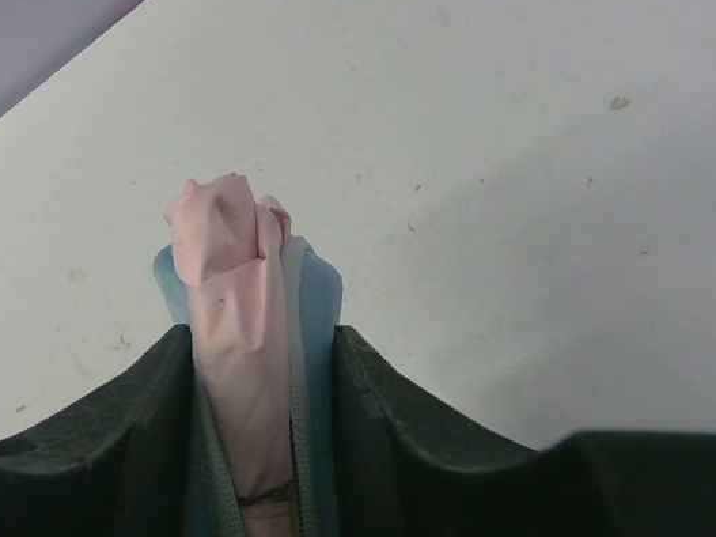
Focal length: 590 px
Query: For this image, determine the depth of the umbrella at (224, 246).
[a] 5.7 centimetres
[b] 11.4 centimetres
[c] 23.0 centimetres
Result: [b]
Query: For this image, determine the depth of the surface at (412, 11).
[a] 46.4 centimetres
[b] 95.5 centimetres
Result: [a]
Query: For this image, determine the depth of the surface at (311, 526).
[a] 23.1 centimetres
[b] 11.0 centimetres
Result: [b]
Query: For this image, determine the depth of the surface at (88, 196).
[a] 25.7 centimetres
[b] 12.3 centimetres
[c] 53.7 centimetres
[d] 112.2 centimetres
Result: [c]
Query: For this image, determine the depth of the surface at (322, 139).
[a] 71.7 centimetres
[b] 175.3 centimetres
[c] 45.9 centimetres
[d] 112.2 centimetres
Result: [c]
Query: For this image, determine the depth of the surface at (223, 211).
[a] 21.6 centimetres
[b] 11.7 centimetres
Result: [b]
